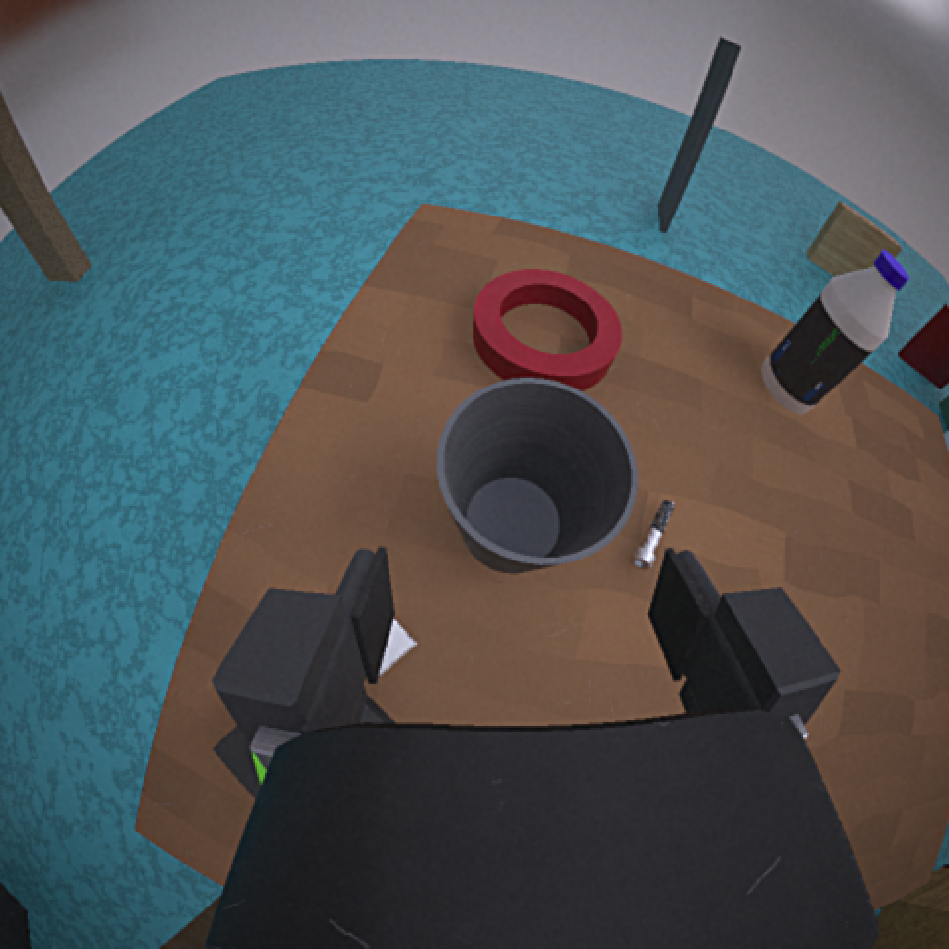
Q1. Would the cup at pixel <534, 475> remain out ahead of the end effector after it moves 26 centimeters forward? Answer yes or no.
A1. no

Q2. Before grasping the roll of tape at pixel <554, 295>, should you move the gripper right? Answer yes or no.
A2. yes

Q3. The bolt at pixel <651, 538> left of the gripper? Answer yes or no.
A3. no

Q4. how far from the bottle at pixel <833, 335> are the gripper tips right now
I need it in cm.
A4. 32.9 centimeters

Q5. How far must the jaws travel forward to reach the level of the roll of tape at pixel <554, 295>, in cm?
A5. 27.7 centimeters

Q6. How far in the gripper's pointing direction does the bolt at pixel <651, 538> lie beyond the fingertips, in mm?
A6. 129 millimeters

